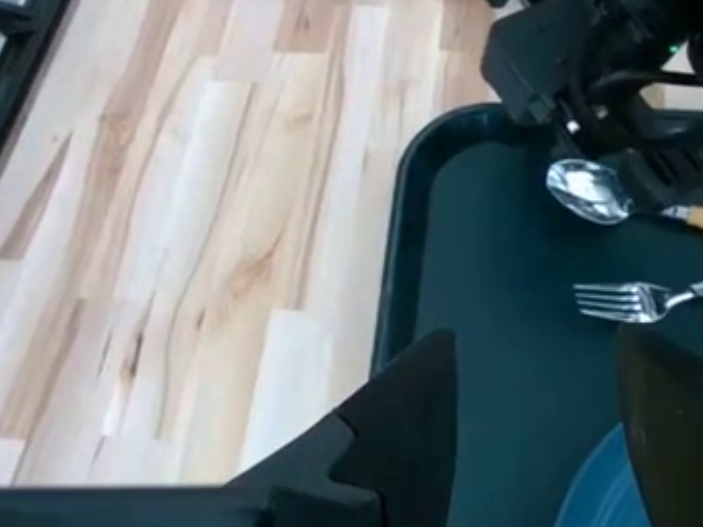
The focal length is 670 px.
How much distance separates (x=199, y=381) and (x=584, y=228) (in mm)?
266

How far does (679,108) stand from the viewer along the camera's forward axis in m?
0.449

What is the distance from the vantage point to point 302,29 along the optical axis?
1.817 feet

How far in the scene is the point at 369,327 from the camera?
0.435 metres

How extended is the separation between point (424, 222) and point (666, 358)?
373mm

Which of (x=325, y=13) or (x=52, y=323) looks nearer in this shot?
(x=52, y=323)

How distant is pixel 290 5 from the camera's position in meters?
0.567

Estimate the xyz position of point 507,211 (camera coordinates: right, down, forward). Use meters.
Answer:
(0.107, -0.035, 0.450)

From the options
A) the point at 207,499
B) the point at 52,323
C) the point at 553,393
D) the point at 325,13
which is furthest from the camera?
the point at 325,13

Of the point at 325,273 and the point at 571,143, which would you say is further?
the point at 325,273

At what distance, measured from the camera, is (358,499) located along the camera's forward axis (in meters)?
0.057

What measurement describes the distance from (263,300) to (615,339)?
0.228m

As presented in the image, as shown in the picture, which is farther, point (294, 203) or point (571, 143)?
point (294, 203)

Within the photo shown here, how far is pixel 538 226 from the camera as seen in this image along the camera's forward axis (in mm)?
441

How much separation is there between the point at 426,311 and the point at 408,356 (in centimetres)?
34.1

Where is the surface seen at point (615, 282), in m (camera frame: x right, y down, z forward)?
(0.171, 0.012, 0.414)

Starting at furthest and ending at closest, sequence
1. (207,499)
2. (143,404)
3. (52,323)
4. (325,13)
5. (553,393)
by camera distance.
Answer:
(325,13)
(52,323)
(143,404)
(553,393)
(207,499)

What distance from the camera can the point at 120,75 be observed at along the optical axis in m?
0.563

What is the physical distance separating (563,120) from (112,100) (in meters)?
0.368

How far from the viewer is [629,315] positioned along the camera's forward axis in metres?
0.402

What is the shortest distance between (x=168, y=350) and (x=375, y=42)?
0.279m

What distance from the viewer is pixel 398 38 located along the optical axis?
533 millimetres

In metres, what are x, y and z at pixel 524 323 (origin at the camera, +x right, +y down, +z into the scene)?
(0.109, 0.038, 0.414)
